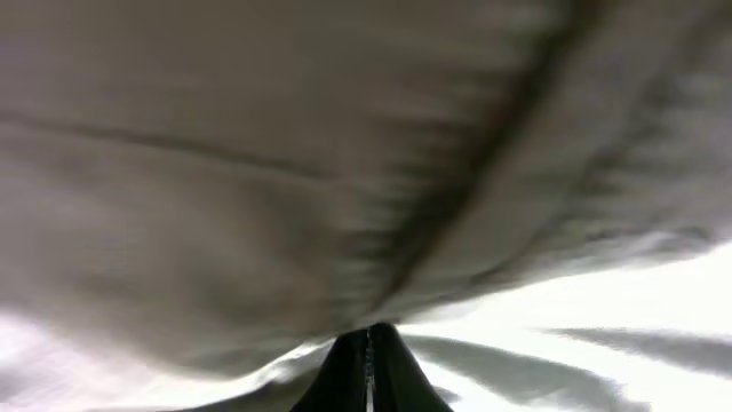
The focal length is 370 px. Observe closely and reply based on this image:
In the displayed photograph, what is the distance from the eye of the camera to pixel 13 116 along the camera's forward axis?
0.08m

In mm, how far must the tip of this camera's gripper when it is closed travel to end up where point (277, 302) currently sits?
33

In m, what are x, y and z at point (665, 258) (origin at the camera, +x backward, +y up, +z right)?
(-0.117, -0.016, 0.094)

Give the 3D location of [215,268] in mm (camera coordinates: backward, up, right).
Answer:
(-108, -18, -45)

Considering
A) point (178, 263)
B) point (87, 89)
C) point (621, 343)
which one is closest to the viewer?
point (87, 89)

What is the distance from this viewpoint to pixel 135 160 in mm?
92

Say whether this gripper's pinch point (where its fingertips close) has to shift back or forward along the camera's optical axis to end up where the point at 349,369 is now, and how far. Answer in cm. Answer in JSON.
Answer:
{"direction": "back", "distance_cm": 2.9}

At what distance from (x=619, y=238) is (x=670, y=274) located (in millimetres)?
27

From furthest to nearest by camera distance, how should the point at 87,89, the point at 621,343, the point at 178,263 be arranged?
the point at 621,343, the point at 178,263, the point at 87,89

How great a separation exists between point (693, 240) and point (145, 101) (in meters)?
0.16

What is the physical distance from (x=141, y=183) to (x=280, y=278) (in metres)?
0.04

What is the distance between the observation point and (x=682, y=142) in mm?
97

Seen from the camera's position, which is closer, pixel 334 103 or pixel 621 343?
pixel 334 103

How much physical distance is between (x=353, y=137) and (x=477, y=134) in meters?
0.03

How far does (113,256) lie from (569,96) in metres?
0.13

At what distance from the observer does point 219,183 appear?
9.7 centimetres

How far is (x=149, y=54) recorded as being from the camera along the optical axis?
79mm

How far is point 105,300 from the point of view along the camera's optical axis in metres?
0.11

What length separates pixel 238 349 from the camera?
0.12 meters

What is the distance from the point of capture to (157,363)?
0.12 m

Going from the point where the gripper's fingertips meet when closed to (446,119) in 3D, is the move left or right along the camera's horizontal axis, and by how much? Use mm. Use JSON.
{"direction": "right", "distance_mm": 20}

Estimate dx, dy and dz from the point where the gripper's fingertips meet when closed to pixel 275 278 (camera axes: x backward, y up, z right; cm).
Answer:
(-1.5, 1.2, -2.7)

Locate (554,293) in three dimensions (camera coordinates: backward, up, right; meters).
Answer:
(-0.122, -0.029, 0.061)

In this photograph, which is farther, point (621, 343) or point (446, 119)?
point (621, 343)

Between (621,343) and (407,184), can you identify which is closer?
(407,184)

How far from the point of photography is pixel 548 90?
3.50 inches
